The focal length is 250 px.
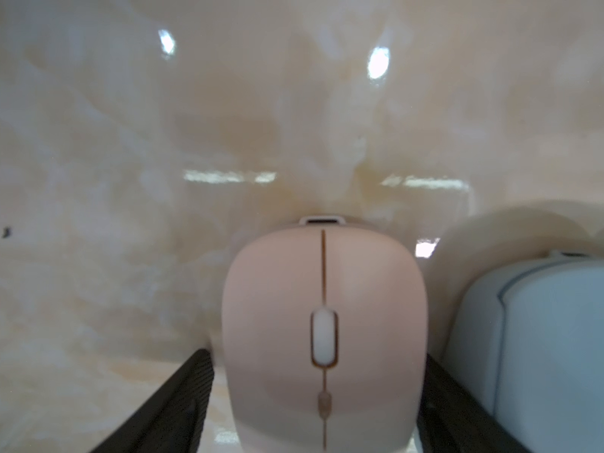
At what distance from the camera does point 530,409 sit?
60mm

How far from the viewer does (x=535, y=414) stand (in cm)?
6.0

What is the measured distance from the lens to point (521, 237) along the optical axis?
0.238 ft

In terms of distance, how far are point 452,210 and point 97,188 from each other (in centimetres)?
10.1

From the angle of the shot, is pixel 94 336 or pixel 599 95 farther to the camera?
pixel 94 336

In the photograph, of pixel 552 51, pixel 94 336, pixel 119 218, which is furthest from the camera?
pixel 94 336

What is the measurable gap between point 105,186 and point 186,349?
0.060 meters

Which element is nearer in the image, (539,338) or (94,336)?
(539,338)

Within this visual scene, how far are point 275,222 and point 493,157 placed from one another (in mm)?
61

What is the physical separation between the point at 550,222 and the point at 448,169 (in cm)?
3.6

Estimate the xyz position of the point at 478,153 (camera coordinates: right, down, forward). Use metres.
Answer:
(0.046, -0.018, 0.064)

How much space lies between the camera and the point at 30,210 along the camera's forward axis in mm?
78

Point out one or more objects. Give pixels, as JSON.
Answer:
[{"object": "pale pink mouse", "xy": [325, 333]}]

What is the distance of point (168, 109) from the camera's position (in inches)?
2.52

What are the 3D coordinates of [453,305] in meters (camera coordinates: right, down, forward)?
(0.051, 0.025, 0.083)

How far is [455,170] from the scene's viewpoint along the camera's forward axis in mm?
66

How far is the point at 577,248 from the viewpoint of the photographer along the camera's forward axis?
0.239 feet

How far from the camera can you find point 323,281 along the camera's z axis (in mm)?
62
